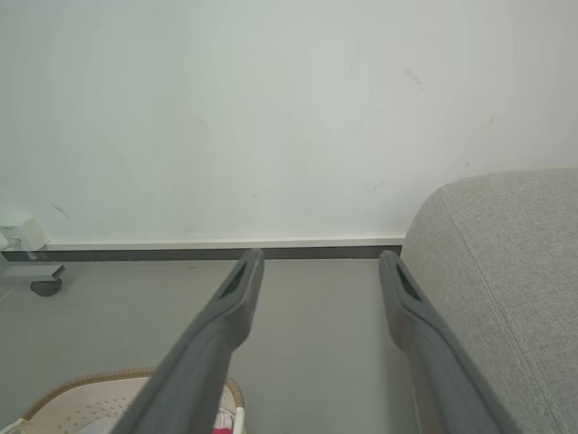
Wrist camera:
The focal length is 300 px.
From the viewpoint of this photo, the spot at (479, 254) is 261 mm away.
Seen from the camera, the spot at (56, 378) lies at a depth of 598 mm.
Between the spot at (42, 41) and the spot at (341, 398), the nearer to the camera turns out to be the spot at (341, 398).
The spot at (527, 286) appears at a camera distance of 208 mm.
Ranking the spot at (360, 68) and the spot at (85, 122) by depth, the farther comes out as the spot at (85, 122).
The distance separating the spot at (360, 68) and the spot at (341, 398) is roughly 581 mm.
